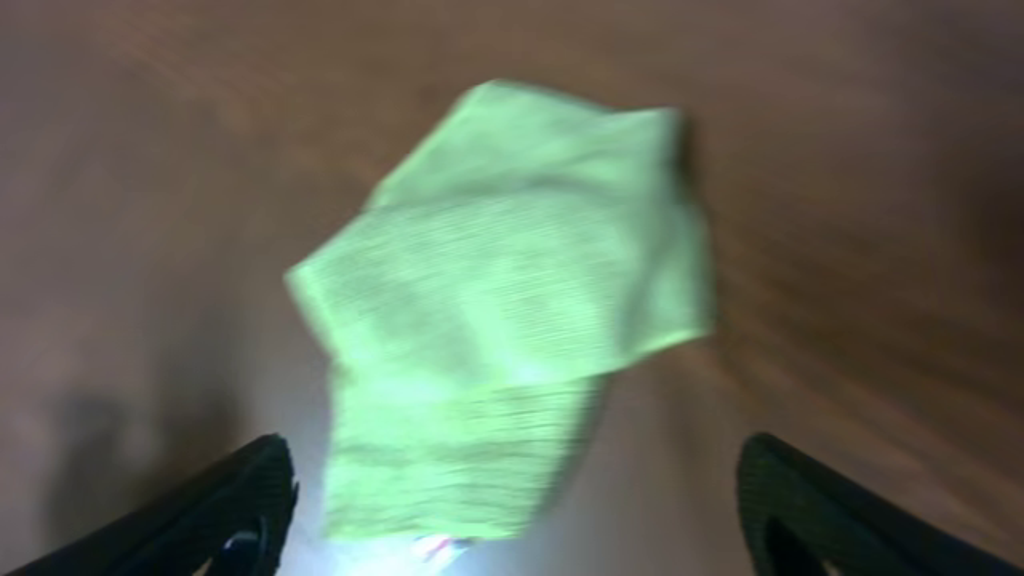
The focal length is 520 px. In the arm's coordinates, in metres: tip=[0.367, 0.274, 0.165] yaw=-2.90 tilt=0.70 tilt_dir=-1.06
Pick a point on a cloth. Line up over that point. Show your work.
Cloth: at (509, 277)
Where the gripper would land: (584, 438)
Gap right in the image ≈ -0.030 m
Gap up in the image ≈ 0.074 m
Image right, in the arm's axes = (cos(yaw), sin(yaw)) = (cos(-2.90), sin(-2.90)) = (-0.971, -0.239)
Image up, in the arm's axes = (-sin(yaw), cos(yaw)) = (0.239, -0.971)
Move = gap right × image right + gap up × image up = -0.030 × (-0.971, -0.239) + 0.074 × (0.239, -0.971) = (0.047, -0.065) m
New position = tip + move = (0.367, 0.274) + (0.047, -0.065) = (0.414, 0.209) m
Distance to move = √(0.047² + (-0.065)²) = 0.080 m
Lined up already (within 0.02 m)? 0.080 ≥ 0.02, so no
